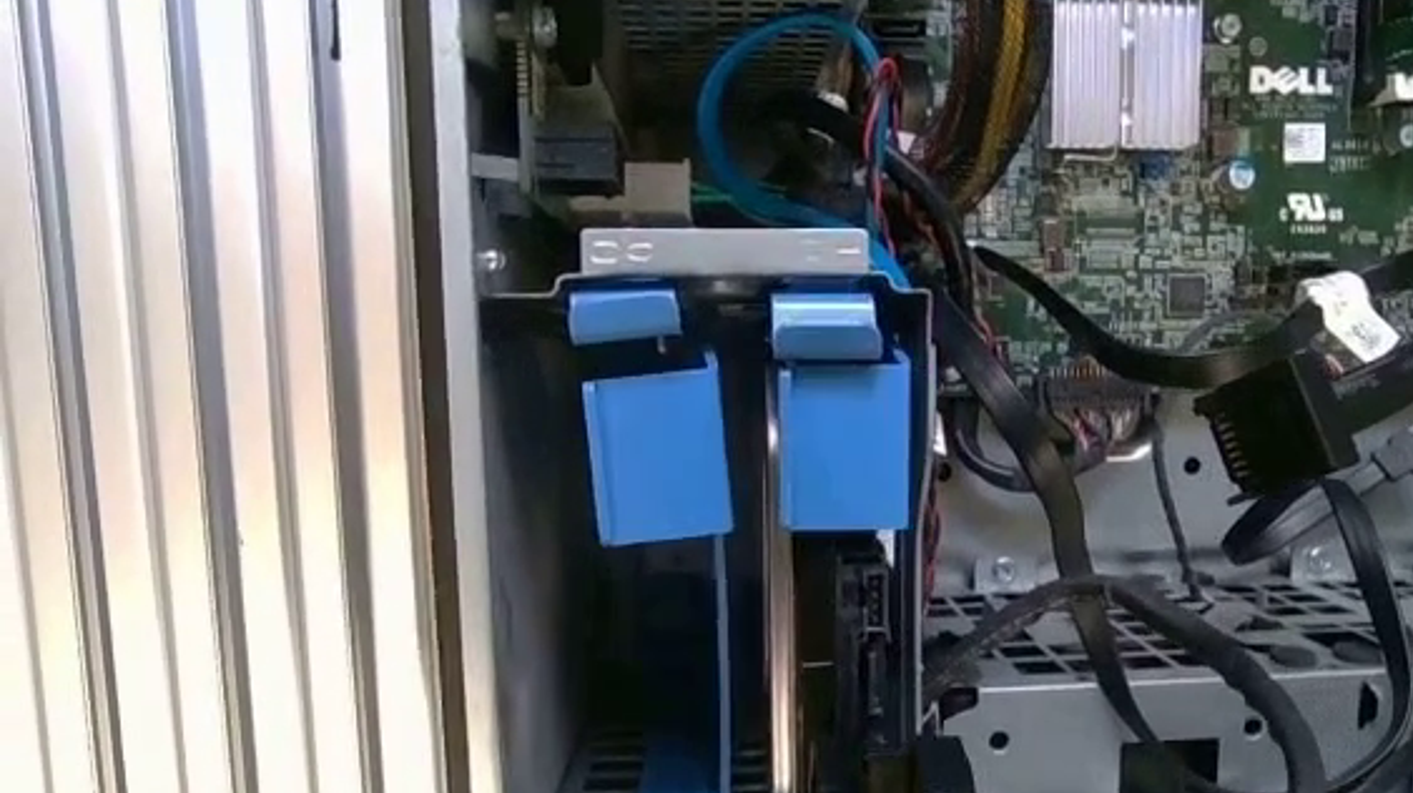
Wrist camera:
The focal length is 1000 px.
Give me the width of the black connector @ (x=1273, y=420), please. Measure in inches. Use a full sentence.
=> A grasp on the black connector @ (x=1273, y=420) requires a jaw opening of about 0.6 inches.
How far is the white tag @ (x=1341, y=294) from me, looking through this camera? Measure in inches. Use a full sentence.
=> As far as I can tell, the white tag @ (x=1341, y=294) is 7.7 inches from the camera.
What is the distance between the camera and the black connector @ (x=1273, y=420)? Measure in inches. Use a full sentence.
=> Relative to the camera, the black connector @ (x=1273, y=420) sits at a depth of 4.5 inches.
